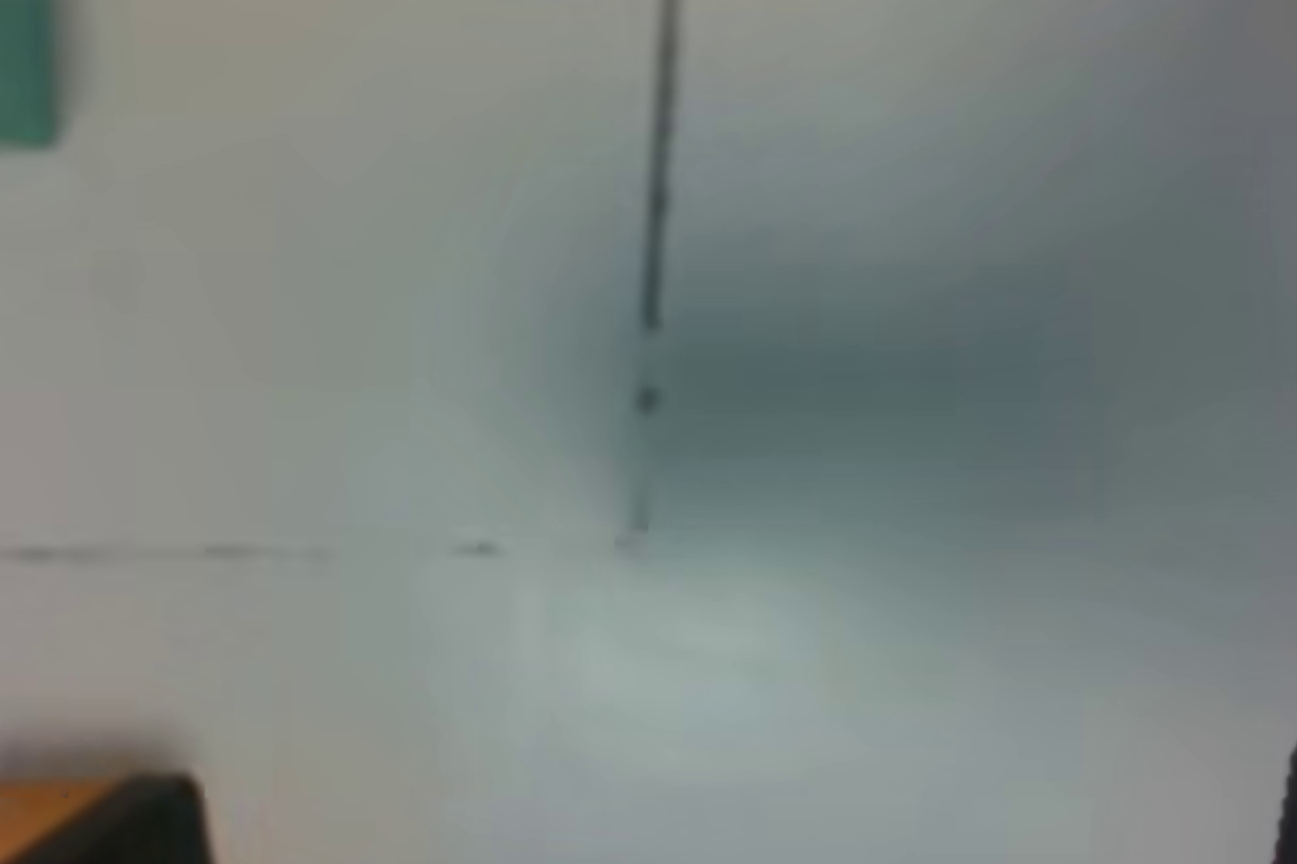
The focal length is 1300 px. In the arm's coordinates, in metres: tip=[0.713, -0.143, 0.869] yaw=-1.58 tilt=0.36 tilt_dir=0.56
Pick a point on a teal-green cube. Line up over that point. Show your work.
Teal-green cube: at (39, 48)
Where the gripper would land: (801, 615)
Error right in the image ≈ -0.125 m
Error up in the image ≈ 0.092 m
Image right, in the arm's axes = (cos(yaw), sin(yaw)) = (cos(-1.58), sin(-1.58)) = (-0.009, -1.000)
Image up, in the arm's axes = (-sin(yaw), cos(yaw)) = (1.000, -0.009)
Move = error right × image right + error up × image up = -0.125 × (-0.009, -1.000) + 0.092 × (1.000, -0.009) = (0.093, 0.124) m
Goal = tip + move = (0.713, -0.143) + (0.093, 0.124) = (0.806, -0.019) m
Length of the move = √(0.093² + 0.124²) = 0.155 m
Lined up before moving (within 0.02 m)? 0.155 ≥ 0.02, so no
